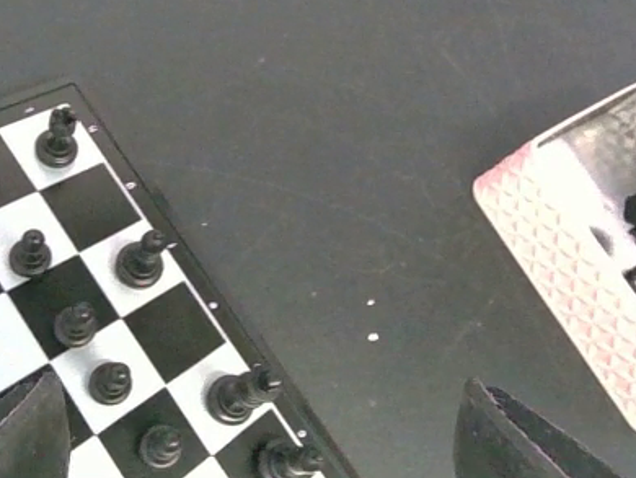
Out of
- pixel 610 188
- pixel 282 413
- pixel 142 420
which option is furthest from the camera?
pixel 610 188

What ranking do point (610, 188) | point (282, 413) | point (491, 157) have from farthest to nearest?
point (610, 188), point (491, 157), point (282, 413)

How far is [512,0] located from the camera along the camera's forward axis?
1.625 ft

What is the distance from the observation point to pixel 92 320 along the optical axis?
0.231 metres

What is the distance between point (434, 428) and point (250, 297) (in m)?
0.107

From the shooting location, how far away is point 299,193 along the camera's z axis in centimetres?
33.2

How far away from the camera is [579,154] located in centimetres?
44.9

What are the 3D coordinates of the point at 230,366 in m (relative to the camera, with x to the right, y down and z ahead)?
(-0.036, 0.051, 0.261)

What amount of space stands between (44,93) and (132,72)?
0.055 m

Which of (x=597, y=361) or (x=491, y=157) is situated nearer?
(x=597, y=361)

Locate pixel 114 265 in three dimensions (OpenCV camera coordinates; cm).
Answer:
(-8.2, 1.1, 25.5)

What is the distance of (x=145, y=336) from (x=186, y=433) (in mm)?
40

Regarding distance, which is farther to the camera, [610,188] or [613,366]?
[610,188]

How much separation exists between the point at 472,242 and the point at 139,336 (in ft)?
0.667

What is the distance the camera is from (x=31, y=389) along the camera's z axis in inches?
3.36

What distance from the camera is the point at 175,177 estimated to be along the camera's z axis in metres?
0.302

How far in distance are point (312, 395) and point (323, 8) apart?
0.239 m

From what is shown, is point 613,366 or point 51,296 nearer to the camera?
point 51,296

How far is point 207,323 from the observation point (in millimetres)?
264

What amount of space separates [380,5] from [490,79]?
90 millimetres

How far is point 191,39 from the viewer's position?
0.340 meters

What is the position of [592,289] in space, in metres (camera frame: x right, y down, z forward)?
(0.144, 0.026, 0.354)

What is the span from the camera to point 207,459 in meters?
0.243
